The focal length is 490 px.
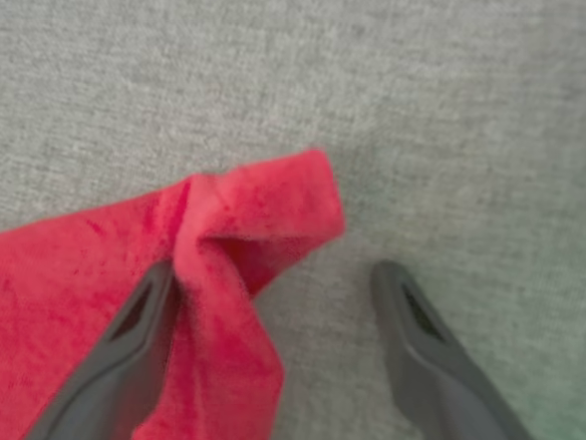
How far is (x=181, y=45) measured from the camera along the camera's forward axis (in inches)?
5.28

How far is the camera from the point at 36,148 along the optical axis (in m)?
0.142

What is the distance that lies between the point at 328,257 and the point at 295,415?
1.58 inches

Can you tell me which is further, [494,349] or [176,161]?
[176,161]

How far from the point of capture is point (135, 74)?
137 millimetres

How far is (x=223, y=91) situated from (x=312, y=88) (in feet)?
0.078

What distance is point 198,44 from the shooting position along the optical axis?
13.3 centimetres

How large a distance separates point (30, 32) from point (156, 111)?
51 millimetres

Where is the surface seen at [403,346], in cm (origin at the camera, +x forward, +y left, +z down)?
(8.5, -1.9, 2.2)

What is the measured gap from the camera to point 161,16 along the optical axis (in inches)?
5.35

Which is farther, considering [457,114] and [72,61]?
[72,61]

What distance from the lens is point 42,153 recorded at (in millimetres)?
141

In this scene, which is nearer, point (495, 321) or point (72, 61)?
point (495, 321)

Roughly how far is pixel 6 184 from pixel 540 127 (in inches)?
5.76

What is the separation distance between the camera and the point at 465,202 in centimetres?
11.5

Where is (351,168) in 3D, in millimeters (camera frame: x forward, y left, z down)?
(121, -14, -13)

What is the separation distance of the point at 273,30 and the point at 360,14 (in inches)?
0.88

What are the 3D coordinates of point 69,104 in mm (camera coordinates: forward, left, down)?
(140, 65, -34)

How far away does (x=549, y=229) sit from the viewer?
10.9 centimetres

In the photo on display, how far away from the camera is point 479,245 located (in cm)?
11.3

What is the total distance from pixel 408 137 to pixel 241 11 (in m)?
0.055
